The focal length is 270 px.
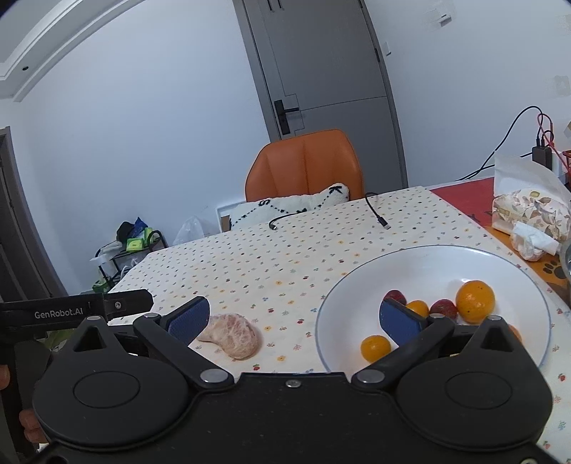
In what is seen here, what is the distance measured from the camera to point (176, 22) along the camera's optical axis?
1315 millimetres

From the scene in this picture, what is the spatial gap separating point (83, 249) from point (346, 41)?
2.820m

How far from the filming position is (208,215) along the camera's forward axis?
1.889 m

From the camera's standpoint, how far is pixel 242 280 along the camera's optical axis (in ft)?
1.311

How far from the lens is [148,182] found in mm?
1775

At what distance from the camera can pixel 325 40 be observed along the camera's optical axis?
143.4 centimetres

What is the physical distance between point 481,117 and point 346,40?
44.89 inches

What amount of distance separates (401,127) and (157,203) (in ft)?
6.100

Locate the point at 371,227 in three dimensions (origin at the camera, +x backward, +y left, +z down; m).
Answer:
(-0.453, -0.136, -0.013)

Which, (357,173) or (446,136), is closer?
(357,173)

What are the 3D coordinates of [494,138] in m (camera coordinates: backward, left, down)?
(-0.748, -0.765, -0.368)

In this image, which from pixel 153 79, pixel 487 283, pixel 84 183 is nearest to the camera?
pixel 487 283

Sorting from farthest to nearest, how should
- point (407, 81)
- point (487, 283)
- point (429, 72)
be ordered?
point (407, 81)
point (429, 72)
point (487, 283)

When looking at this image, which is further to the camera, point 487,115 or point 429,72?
point 429,72

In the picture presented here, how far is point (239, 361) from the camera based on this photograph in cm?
24.6

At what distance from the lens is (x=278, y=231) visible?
550 mm

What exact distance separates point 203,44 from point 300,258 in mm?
1798

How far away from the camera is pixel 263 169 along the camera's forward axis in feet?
3.488

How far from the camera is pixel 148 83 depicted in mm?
1490

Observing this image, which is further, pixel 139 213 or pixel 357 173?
pixel 139 213

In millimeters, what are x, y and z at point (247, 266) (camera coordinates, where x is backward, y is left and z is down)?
(-440, 77, 51)

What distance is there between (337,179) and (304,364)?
81.1 centimetres

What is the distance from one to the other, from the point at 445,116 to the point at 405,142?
1.902 ft
